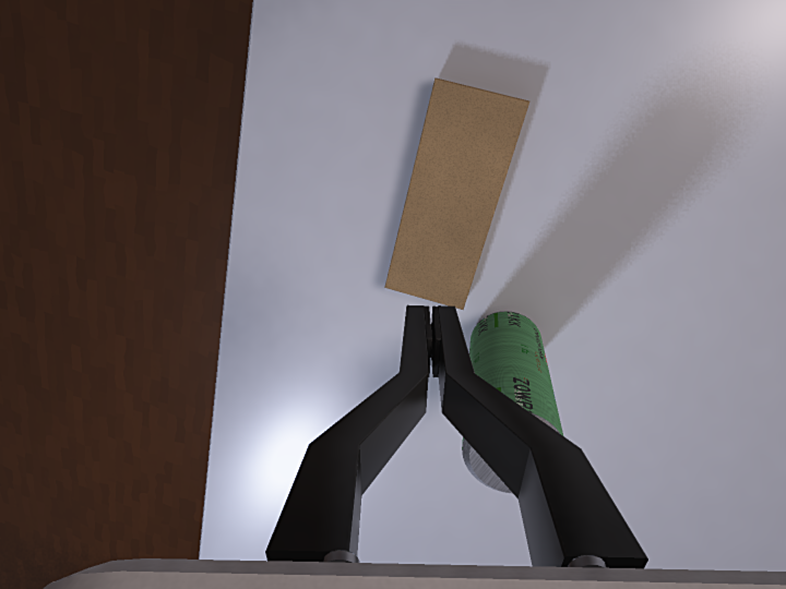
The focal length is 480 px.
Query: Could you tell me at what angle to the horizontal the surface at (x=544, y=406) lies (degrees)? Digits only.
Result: 90
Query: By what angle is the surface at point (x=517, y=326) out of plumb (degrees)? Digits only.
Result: 0
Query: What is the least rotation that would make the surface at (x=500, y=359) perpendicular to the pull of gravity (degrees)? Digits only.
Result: 90
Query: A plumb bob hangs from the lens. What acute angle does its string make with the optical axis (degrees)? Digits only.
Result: 24
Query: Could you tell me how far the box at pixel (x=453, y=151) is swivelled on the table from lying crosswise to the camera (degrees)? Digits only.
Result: 77
